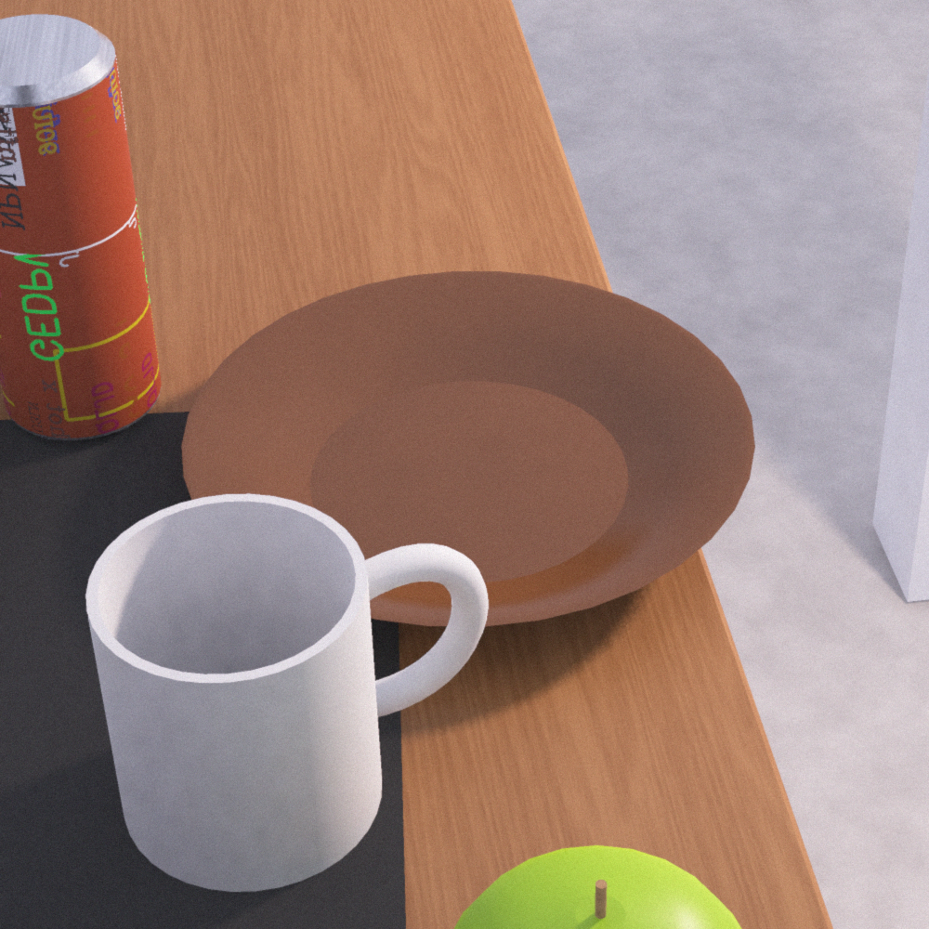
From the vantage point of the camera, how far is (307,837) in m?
0.572

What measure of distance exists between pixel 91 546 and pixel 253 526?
11.7 cm

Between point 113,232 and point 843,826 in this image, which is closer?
point 113,232

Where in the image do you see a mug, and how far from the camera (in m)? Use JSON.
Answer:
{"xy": [268, 733], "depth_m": 0.543}

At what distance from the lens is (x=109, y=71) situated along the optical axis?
0.659 meters

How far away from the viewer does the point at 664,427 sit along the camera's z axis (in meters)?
0.710

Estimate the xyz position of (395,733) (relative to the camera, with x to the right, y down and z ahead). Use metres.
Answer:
(-0.020, 0.076, 0.621)

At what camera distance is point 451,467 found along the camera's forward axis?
70.7 cm

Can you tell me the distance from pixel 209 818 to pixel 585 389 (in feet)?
0.766

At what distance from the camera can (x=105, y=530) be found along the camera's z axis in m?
0.693

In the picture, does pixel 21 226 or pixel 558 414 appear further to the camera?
pixel 558 414

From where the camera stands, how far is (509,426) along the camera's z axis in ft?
2.373

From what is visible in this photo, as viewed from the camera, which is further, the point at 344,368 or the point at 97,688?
the point at 344,368

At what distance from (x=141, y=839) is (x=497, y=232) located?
31.9 cm

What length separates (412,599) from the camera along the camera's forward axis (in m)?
0.646

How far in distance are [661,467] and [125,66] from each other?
0.355 m

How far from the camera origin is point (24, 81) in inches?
25.46

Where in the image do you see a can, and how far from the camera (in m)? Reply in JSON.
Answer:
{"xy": [70, 238], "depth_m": 0.676}

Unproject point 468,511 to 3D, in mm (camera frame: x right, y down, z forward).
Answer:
(1, 15, 690)
